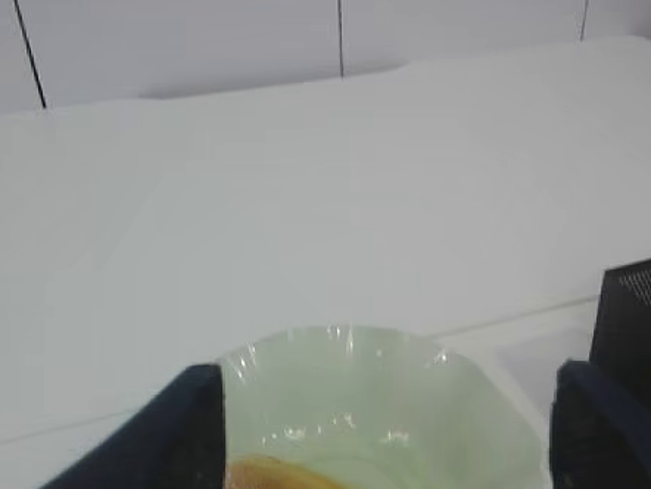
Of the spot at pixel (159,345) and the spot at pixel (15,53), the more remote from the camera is the spot at pixel (15,53).
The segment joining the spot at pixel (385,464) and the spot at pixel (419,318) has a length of 145 mm.
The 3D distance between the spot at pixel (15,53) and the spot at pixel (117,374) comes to 569 mm.
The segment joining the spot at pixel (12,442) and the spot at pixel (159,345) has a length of 116 mm.
